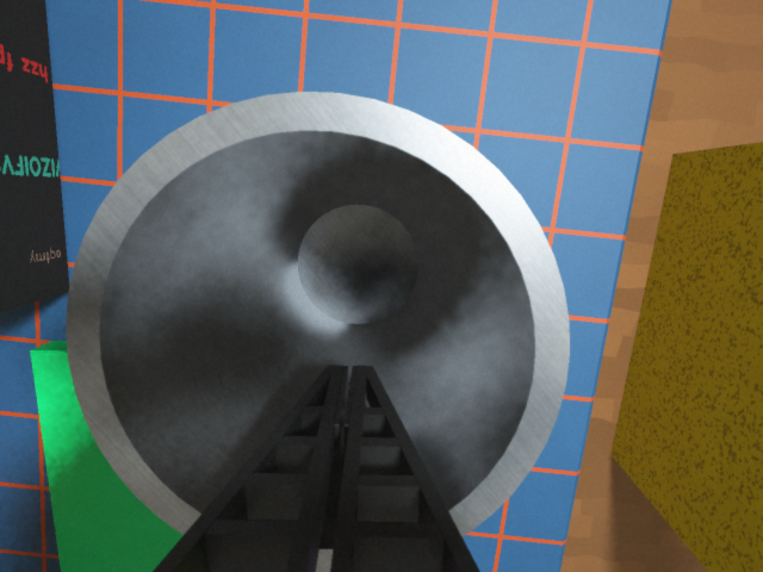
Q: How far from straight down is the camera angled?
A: Around 11 degrees
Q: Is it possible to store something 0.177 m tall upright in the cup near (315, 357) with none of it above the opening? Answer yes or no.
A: No
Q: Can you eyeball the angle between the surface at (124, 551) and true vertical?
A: Around 90 degrees
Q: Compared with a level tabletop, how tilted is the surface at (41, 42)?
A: Around 90 degrees
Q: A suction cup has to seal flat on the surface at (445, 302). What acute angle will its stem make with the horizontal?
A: Around 8 degrees
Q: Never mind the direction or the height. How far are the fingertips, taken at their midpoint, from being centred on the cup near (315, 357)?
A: Around 0.017 m
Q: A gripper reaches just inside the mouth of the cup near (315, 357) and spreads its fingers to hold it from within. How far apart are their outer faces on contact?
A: Around 0.065 m
